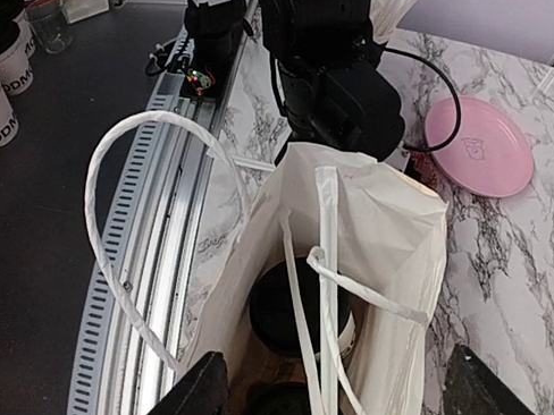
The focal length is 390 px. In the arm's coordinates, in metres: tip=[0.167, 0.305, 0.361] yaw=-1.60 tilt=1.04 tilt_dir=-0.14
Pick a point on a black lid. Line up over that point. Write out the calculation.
Black lid: pixel (270, 298)
Spot straight below the gripper: (276, 393)
Offset right in the picture ≈ -0.013 m
Offset up in the picture ≈ 0.076 m
Picture right, in the arm's axes = (cos(yaw), sin(yaw)) = (cos(-1.60), sin(-1.60)) = (-0.029, -1.000)
Picture up, in the arm's axes = (-sin(yaw), cos(yaw)) = (1.000, -0.029)
Move = offset right * picture right + offset up * picture up = -0.013 * (-0.029, -1.000) + 0.076 * (1.000, -0.029) = (0.076, 0.011) m
New position = tip + move = (0.167, 0.305) + (0.076, 0.011) = (0.243, 0.316) m
Distance to move = sqrt(0.076^2 + 0.011^2) = 0.077 m
Lined up to begin with (within 0.02 m)? 0.077 >= 0.02, so no
